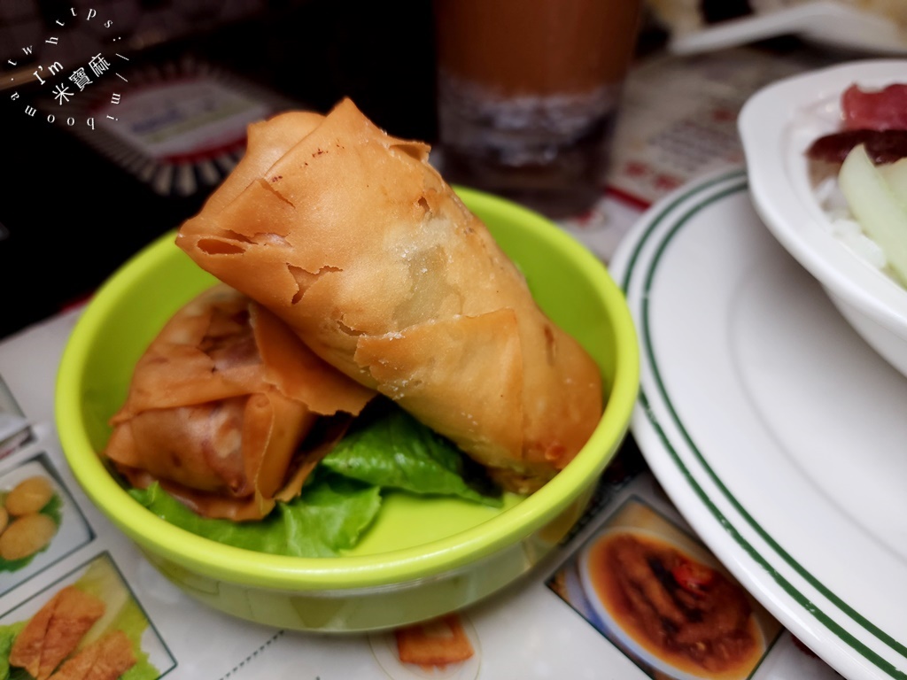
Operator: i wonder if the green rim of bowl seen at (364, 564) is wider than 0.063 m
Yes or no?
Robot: yes
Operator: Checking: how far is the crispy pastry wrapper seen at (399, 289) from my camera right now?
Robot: 21.6 cm
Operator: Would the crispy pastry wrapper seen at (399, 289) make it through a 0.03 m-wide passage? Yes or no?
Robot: no
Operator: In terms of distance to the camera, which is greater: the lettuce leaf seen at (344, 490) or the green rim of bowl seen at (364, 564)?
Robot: the lettuce leaf
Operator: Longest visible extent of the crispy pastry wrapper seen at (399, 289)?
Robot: 10.0 cm
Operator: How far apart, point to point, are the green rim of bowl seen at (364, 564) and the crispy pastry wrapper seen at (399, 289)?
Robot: 6.0 cm
